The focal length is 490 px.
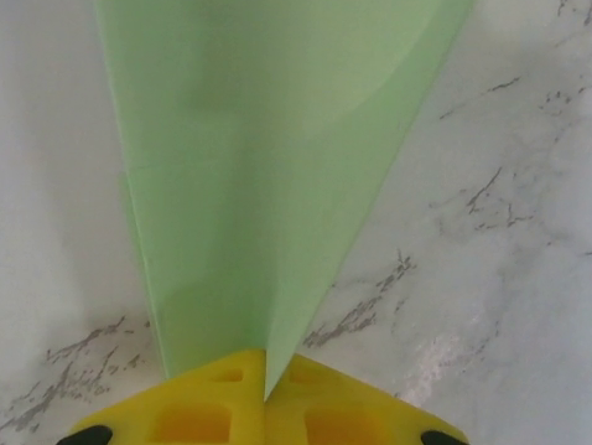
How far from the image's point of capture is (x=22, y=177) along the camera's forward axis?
0.087 meters

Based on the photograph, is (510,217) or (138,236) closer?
(138,236)

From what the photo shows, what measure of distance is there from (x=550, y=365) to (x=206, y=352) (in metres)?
0.078

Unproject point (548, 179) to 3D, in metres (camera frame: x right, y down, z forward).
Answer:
(0.060, -0.010, 0.121)

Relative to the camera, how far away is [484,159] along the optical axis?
0.116 metres

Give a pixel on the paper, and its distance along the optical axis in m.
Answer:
[275,118], 0.102 m

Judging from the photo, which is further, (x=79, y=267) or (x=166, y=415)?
(x=79, y=267)

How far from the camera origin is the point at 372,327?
4.04 inches

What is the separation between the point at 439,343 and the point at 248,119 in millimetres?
63

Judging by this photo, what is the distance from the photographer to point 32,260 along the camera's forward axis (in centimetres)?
8.6

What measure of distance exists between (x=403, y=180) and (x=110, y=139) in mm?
63

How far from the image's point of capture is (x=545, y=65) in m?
0.126

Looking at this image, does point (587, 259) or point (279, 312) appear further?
point (587, 259)

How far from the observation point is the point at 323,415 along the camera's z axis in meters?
0.069

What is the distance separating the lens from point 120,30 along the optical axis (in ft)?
0.315

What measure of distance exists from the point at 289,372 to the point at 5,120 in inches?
2.76

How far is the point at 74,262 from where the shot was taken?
0.088 m

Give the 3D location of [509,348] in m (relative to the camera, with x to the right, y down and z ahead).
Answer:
(0.048, 0.028, 0.111)
